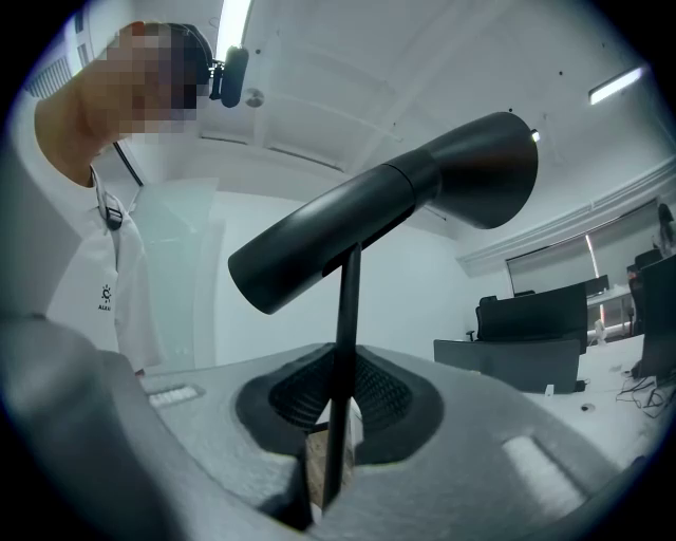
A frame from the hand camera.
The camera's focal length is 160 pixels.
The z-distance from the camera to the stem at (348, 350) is 0.3 ft.
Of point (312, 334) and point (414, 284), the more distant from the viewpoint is point (414, 284).
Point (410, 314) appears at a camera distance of 6.6 ft.
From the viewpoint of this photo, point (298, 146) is 7.1 ft away.
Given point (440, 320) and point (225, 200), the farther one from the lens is point (440, 320).
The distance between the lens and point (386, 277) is 6.6 ft.
